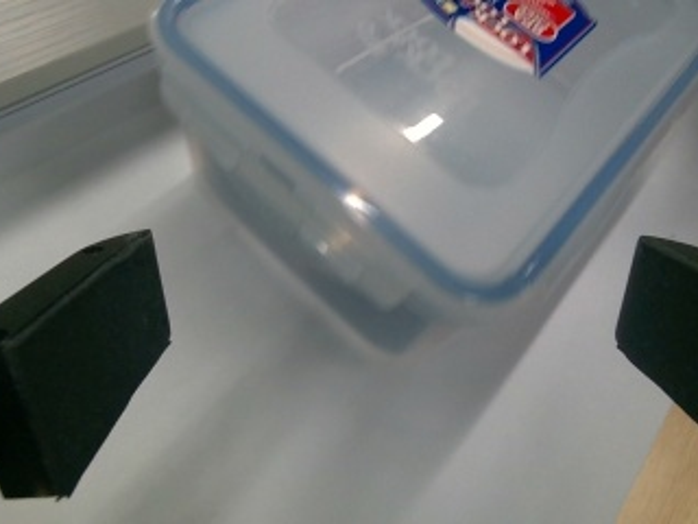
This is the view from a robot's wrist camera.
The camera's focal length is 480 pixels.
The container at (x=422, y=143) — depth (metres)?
About 0.117 metres
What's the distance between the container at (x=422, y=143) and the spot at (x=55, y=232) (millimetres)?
About 128 millimetres
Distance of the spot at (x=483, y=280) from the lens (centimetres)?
About 10.5 centimetres
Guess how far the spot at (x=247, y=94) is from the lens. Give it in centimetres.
About 11.4 centimetres
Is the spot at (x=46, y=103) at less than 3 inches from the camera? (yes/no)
No
